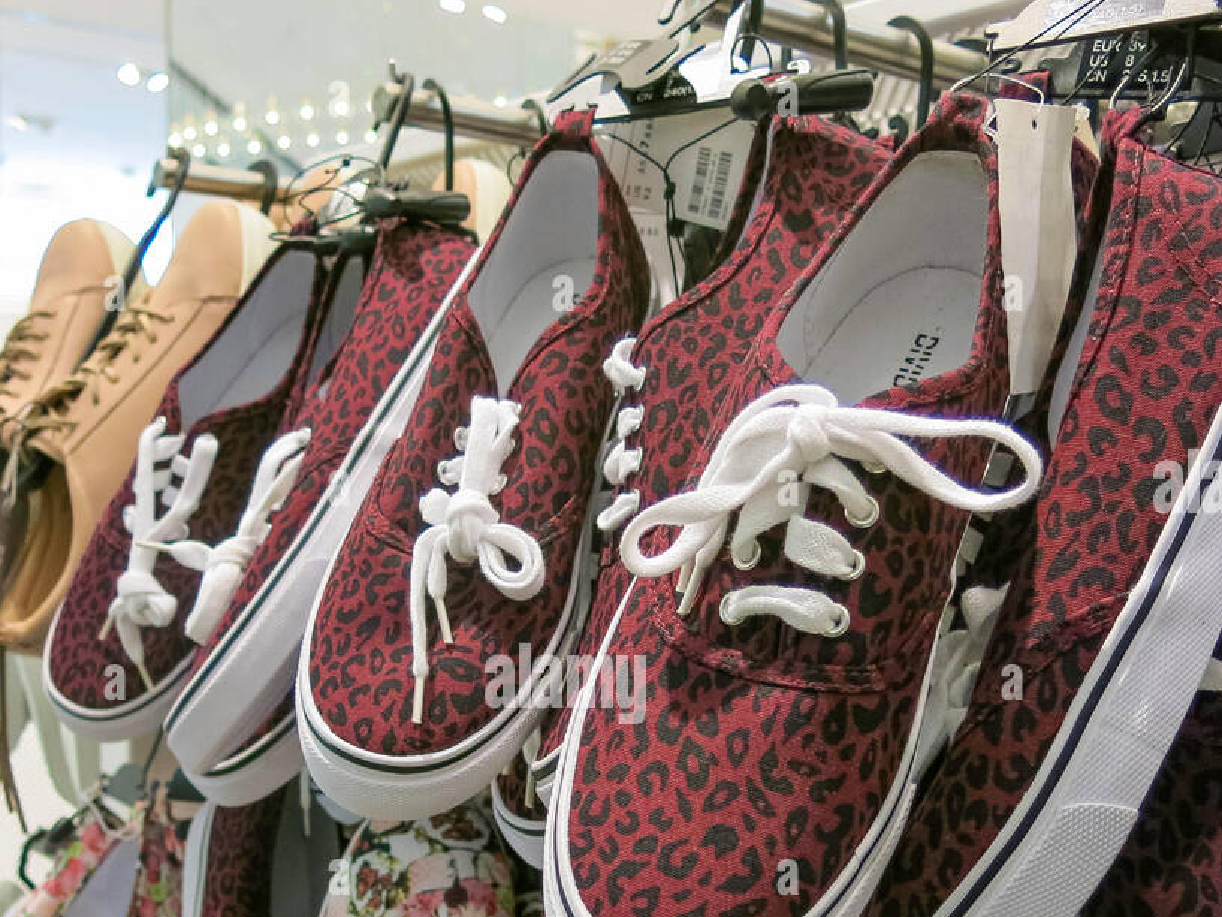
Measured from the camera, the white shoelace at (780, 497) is 57cm away.
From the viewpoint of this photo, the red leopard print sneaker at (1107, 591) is 55cm away.
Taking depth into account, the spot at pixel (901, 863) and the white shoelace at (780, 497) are 11cm apart.
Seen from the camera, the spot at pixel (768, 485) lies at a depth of 57cm.
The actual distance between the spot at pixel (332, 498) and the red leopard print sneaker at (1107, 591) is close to 32cm.
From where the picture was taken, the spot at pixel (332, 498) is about 77cm away.
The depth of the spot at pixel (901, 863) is 58cm.
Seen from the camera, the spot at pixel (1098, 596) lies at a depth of 55cm.
